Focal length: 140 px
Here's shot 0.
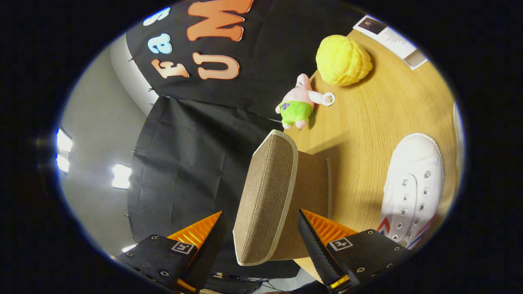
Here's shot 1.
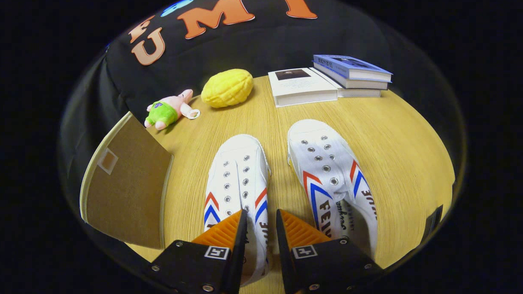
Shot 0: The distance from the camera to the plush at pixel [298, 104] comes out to 437 mm.
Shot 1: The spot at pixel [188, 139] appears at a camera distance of 344 mm.
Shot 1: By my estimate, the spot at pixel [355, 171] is 123 mm from the camera.
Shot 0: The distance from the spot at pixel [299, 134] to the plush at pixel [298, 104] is 181 mm.
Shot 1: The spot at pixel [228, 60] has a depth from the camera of 556 mm.
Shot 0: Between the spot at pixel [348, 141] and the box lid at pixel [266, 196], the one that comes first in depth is the box lid at pixel [266, 196].
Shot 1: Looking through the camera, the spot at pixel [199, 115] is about 439 mm away.
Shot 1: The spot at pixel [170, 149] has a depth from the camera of 340 mm.
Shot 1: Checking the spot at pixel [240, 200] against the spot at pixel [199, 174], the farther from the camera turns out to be the spot at pixel [199, 174].
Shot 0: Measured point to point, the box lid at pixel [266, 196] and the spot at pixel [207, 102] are 1262 mm apart.
